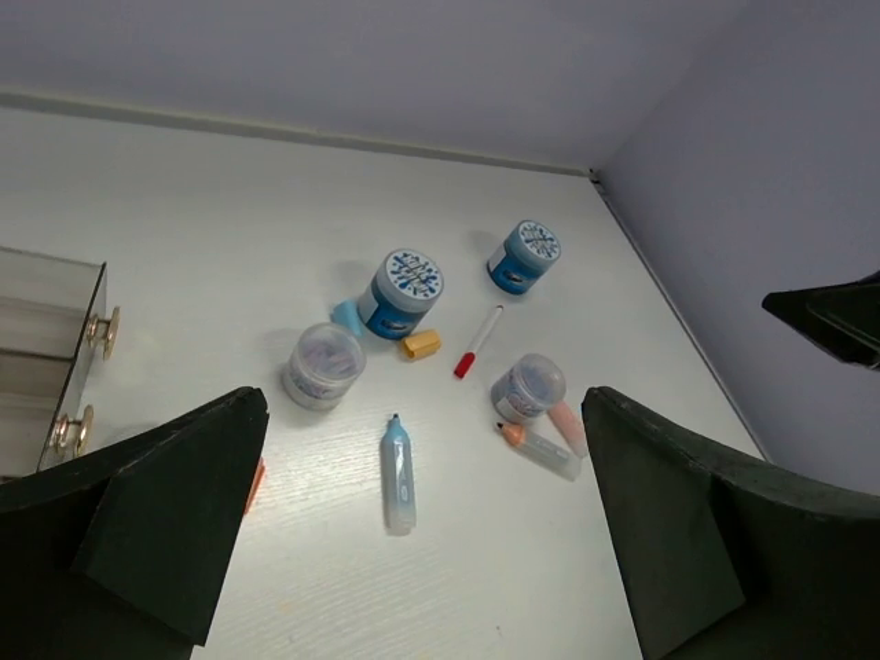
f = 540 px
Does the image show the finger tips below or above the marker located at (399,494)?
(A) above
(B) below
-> A
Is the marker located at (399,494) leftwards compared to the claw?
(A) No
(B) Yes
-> B
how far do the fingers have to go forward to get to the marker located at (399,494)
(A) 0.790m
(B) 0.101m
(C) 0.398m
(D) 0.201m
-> B
